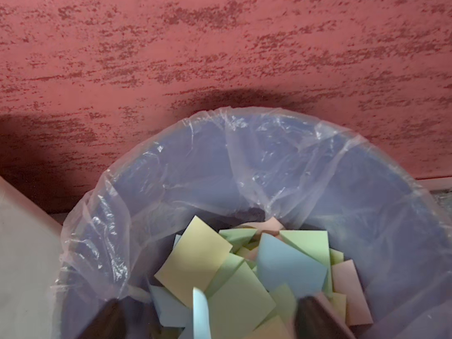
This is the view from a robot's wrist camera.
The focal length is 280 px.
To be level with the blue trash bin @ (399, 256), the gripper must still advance 3.6 inches.
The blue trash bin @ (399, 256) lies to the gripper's right.
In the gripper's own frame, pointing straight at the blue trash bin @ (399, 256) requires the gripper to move down.
